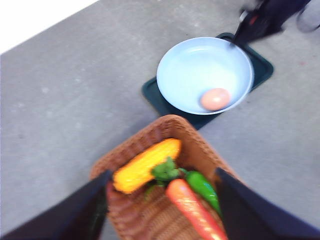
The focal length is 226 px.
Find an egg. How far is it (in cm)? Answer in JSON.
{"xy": [215, 99], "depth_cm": 47.1}
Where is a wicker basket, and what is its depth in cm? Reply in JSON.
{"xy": [149, 135], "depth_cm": 41.8}
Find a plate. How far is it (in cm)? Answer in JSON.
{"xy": [195, 64], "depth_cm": 54.5}
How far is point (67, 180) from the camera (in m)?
0.452
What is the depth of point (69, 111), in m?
0.527
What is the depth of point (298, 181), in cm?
40.5
